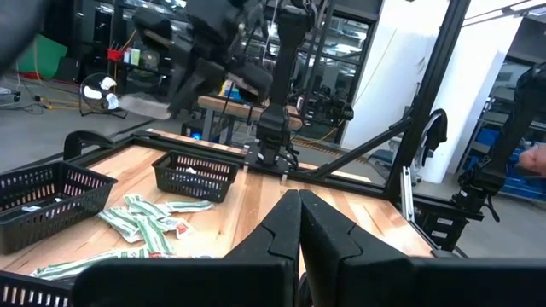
Operator: Estimate how far the surface at (31, 102) lies from the surface at (322, 217) in the physical scene. Use millimeters. Reply in plain English.
Robot: Around 4514 mm.
Operator: How far is the surface at (31, 102) from where the picture was taken? Use millimeters. Reply in plain English.
Robot: 3368 mm or so.
Operator: Say whether the surface at (322, 217) is located less than 140 mm from the camera that shot this.
Robot: yes
